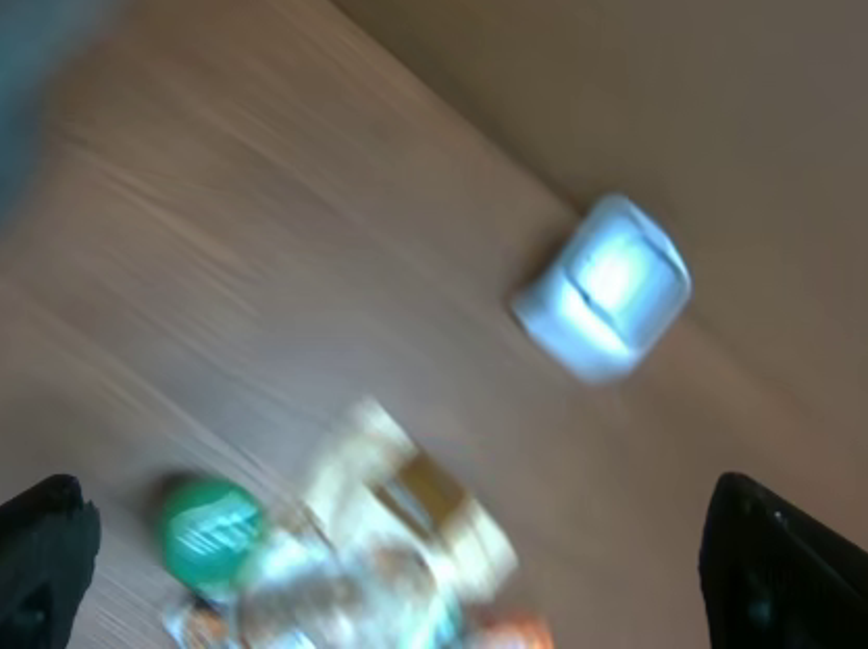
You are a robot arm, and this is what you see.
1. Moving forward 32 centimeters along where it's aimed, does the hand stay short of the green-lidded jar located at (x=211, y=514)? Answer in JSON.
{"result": false}
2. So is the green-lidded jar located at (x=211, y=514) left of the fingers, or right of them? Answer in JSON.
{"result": "left"}
